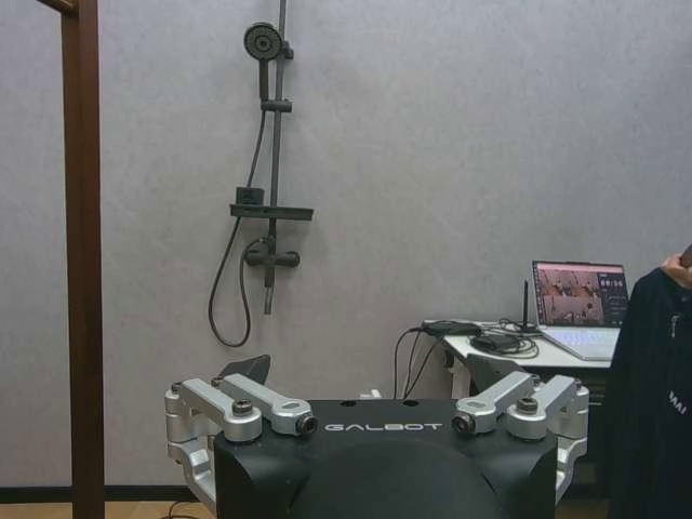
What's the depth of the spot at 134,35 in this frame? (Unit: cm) 147.3 cm
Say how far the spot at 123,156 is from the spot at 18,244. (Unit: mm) 490 mm
